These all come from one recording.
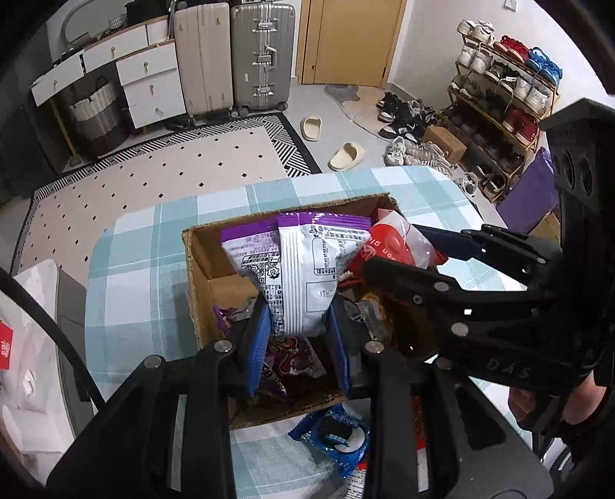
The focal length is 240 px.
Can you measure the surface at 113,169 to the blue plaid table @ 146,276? ~49.1 inches.
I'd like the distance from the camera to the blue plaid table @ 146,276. ~10.1 inches.
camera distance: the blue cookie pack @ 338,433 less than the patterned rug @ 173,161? Yes.
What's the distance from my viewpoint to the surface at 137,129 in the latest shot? ~47.1 inches.
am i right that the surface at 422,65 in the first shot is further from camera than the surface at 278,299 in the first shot Yes.
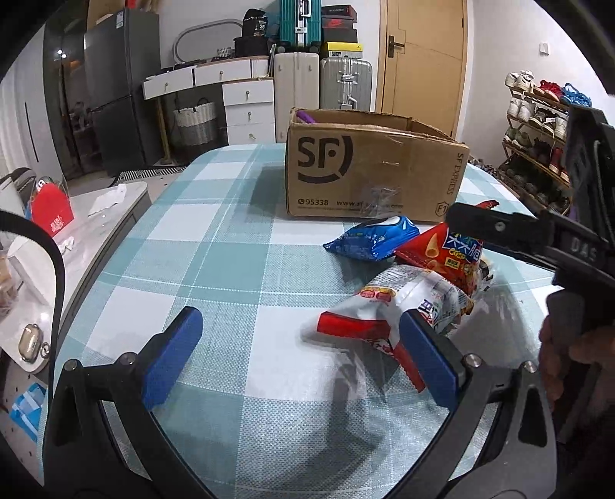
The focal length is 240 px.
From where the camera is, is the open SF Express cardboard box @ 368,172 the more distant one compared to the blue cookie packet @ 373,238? Yes.
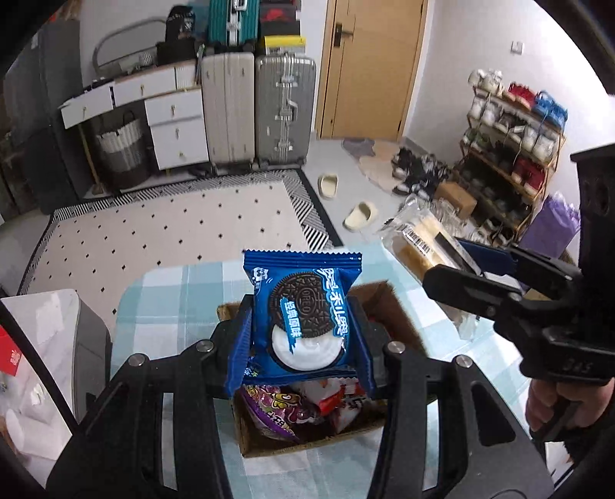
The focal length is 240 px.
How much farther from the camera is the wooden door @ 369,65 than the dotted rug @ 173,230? ~22.5 inches.
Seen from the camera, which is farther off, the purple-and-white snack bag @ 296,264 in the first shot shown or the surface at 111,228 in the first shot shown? The surface at 111,228 in the first shot shown.
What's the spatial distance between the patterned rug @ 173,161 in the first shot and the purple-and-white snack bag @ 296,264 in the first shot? ~47.8 inches.
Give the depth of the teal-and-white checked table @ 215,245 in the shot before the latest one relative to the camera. ~9.1 inches.
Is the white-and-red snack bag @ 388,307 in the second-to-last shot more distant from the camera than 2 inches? Yes.
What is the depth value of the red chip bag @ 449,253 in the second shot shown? ~5.9 inches.
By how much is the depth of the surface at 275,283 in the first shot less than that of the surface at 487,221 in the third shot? 44.7 inches.
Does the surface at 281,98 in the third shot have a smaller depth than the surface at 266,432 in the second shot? No.
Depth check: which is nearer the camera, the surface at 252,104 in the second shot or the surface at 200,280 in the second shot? The surface at 200,280 in the second shot.
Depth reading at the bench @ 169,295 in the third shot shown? ~14.2 inches.
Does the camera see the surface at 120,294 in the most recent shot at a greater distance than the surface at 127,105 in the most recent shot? No.
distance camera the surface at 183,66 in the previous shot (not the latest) ~47.8 inches.
